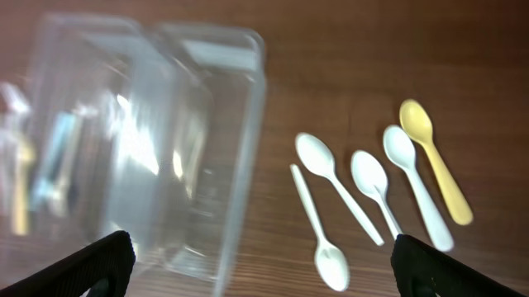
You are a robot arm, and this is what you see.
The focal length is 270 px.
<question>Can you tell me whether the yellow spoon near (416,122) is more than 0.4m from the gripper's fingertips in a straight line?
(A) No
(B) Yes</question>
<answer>A</answer>
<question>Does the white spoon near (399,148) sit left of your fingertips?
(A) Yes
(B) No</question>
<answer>B</answer>
